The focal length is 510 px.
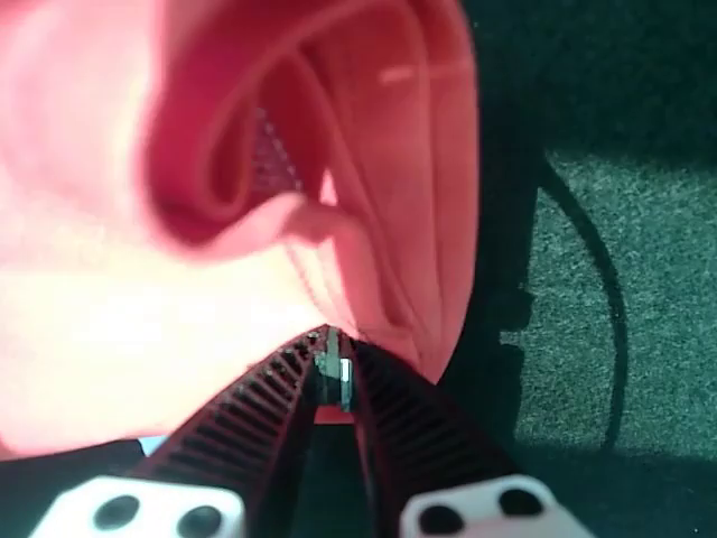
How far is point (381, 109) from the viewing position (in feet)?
0.333

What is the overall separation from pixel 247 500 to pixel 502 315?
8.2cm

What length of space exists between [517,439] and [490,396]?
0.022m

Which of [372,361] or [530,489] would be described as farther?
[372,361]

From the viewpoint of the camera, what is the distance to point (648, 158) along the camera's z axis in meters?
0.108

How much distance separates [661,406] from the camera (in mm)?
148

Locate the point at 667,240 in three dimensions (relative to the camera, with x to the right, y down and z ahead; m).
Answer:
(0.073, -0.005, 0.118)

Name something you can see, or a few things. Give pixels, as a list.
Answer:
- red shirt (169, 224)

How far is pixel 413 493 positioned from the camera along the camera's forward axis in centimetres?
7.9

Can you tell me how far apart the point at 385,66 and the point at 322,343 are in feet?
0.211

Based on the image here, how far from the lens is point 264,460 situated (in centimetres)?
8.7

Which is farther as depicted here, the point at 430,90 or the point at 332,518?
the point at 332,518

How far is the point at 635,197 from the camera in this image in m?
0.113

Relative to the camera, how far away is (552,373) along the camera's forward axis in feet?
0.473

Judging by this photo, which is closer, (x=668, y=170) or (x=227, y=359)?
(x=668, y=170)

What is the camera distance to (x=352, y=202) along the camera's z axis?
0.113m

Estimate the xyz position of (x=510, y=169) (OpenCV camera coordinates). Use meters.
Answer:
(0.034, -0.020, 0.111)

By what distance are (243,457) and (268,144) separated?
6.1cm
